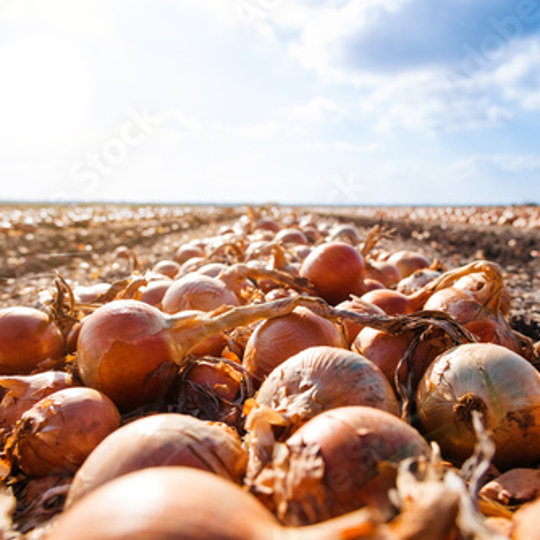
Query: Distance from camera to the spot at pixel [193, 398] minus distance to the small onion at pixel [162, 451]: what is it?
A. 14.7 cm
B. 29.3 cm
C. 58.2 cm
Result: A.
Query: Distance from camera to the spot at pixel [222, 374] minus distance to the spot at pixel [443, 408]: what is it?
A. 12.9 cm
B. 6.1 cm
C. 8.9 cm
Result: C.
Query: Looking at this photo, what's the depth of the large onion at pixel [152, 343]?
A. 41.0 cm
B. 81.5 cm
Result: A.
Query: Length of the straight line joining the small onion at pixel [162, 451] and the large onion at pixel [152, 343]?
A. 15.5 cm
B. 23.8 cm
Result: A.
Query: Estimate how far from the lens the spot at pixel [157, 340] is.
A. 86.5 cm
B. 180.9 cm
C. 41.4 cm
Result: C.
